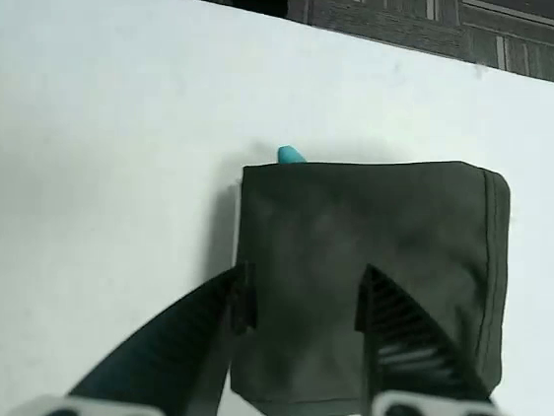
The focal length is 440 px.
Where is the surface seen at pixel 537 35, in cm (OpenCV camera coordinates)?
(77.1, -50.9, 131.5)

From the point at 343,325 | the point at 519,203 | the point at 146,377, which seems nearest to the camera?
the point at 146,377

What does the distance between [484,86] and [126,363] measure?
1.302ft

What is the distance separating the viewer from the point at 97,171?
12.32 inches

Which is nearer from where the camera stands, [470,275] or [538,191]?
[470,275]

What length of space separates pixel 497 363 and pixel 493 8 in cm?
133.5

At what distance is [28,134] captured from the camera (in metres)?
0.310

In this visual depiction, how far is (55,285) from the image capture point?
0.952 feet

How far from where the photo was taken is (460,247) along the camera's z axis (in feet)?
0.890

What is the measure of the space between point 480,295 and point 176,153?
22.5 centimetres

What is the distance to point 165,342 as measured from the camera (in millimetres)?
99

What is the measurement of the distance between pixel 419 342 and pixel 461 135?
319 mm

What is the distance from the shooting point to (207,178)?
326mm

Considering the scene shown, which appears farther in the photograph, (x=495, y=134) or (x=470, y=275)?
(x=495, y=134)

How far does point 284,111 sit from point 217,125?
5.4cm

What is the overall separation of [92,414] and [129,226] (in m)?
0.245

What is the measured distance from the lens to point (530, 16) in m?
1.331

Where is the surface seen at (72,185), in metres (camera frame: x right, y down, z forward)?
(-0.140, -0.015, 0.308)

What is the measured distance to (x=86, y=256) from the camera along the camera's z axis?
0.977 feet

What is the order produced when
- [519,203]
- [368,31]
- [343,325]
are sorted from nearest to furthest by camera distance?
[343,325] < [519,203] < [368,31]

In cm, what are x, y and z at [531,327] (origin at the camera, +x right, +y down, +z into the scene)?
(19.9, 9.4, 34.4)

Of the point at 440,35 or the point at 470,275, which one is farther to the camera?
the point at 440,35

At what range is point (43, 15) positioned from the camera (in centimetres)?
33.2
